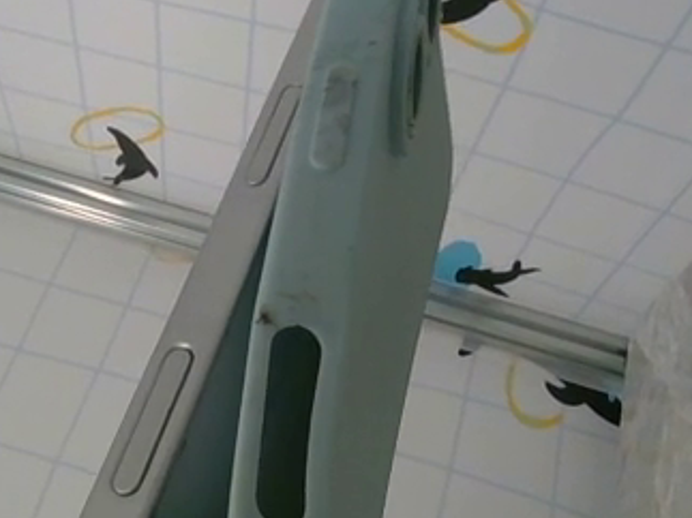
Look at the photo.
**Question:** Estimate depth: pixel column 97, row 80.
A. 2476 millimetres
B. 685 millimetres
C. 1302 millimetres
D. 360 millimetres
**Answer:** B

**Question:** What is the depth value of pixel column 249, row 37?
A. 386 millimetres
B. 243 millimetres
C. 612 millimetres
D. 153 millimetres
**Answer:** C

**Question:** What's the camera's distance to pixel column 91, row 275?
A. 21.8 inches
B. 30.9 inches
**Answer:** B

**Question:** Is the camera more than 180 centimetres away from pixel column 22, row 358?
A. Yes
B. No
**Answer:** B

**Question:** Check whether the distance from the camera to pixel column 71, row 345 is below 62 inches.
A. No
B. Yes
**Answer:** B

